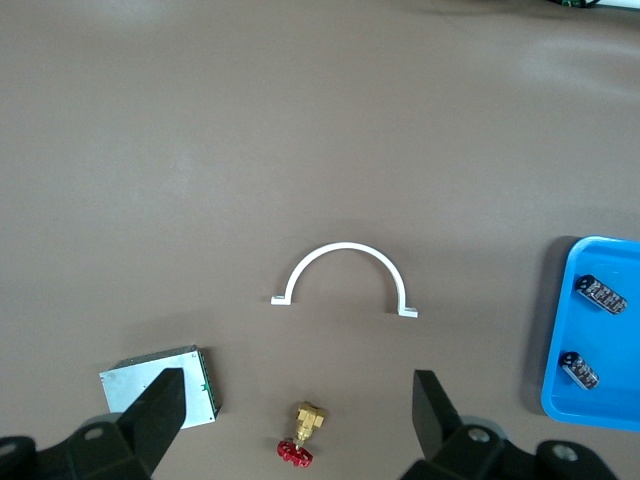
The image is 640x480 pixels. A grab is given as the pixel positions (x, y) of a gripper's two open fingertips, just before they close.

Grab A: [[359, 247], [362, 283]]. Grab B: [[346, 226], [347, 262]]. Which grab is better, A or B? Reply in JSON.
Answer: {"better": "B", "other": "finger_hits_object"}

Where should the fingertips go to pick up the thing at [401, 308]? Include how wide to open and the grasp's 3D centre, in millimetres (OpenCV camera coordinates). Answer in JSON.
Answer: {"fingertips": [[349, 255], [351, 234]], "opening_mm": 28, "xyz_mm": [37, 1, 531]}

